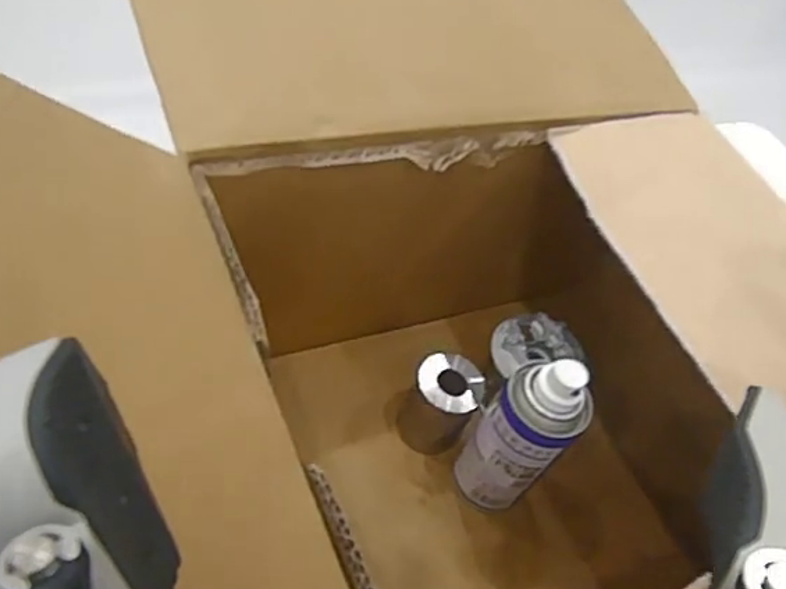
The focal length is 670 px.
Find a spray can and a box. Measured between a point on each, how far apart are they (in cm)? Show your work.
Spray can: pixel (541, 410), depth ~ 31.3 cm
Box: pixel (418, 149), depth ~ 32.4 cm
Gap in the image plane ~ 13.9 cm
Depth gap = 32.4 - 31.3 = 1.1 cm
Total distance = sqrt(gap in the image plane**2 + depth gap**2) = sqrt(13.9**2 + 1.1**2) = 13.9 cm
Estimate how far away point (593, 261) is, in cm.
43.8
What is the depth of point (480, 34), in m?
0.364
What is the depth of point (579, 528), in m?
0.401
